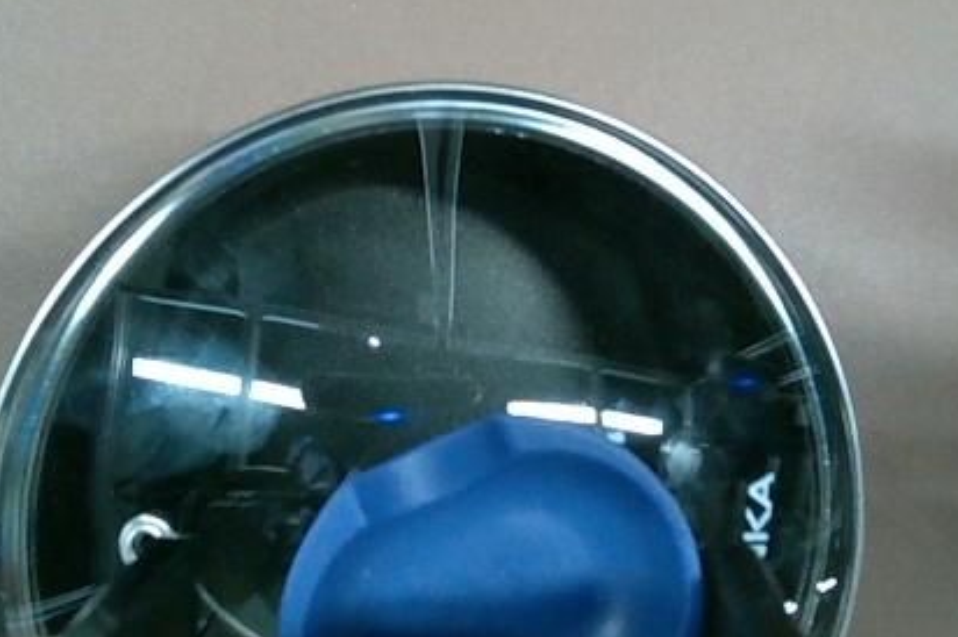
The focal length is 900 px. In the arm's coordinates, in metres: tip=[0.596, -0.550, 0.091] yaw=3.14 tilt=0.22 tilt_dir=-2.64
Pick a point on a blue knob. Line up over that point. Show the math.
Blue knob: pixel (491, 614)
Spot straight below the gripper: (455, 599)
Offset right in the image ≈ 0.001 m
Offset up in the image ≈ 0.011 m
Image right, in the arm's axes = (cos(yaw), sin(yaw)) = (cos(3.14), sin(3.14)) = (-1.000, 0.002)
Image up, in the arm's axes = (-sin(yaw), cos(yaw)) = (-0.002, -1.000)
Move = offset right × image right + offset up × image up = 0.001 × (-1.000, 0.002) + 0.011 × (-0.002, -1.000) = (-0.001, -0.011) m
Goal = tip + move = (0.596, -0.550) + (-0.001, -0.011) = (0.595, -0.561) m
Distance to move = √((-0.001)² + (-0.011)²) = 0.011 m
Lined up before moving (within 0.02 m)? 0.011 < 0.02, so yes
